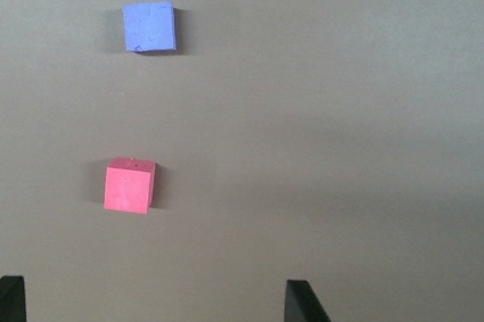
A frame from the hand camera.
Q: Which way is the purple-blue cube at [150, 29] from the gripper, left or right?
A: left
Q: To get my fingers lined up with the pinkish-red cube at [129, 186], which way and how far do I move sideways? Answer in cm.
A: left: 6.4 cm
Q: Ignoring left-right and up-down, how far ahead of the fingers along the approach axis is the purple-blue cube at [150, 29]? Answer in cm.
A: 41.3 cm
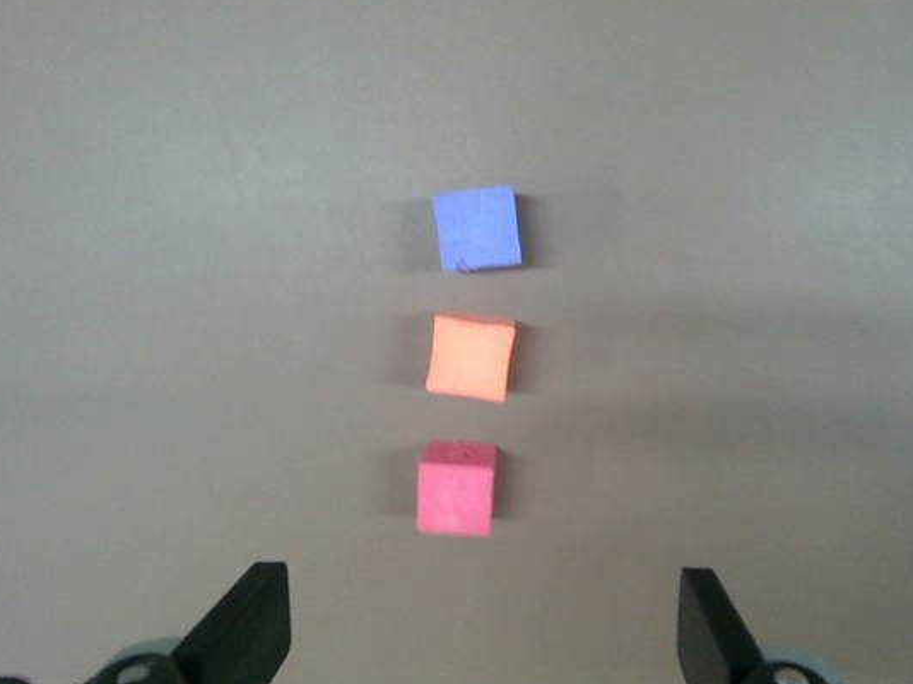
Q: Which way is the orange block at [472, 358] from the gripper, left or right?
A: left
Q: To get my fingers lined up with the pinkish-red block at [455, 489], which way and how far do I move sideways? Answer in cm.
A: left: 4.8 cm
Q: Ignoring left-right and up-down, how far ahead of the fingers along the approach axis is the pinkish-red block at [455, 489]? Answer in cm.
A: 37.1 cm
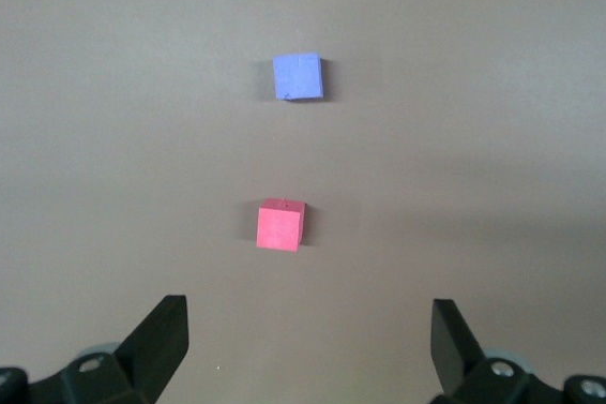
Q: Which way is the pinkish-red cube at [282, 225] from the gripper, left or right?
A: left
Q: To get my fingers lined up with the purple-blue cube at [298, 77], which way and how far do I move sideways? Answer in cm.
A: left: 4.3 cm
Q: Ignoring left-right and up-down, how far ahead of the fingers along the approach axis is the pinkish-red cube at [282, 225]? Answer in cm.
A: 42.9 cm
